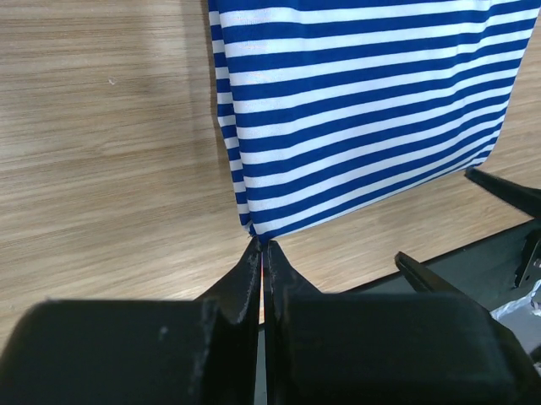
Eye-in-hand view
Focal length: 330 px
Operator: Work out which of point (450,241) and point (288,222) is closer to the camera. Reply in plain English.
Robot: It's point (288,222).
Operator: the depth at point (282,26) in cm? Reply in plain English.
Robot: It's roughly 12.5 centimetres from the lens.
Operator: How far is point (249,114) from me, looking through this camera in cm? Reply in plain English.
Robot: Its depth is about 13.2 centimetres.
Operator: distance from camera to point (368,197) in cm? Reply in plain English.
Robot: About 18.8 centimetres.
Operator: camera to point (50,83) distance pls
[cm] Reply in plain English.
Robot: The depth is 11.6 centimetres.
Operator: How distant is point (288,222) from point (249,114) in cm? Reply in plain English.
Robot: It's about 5.4 centimetres.
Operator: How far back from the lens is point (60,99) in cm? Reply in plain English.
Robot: Estimated at 11.9 centimetres.
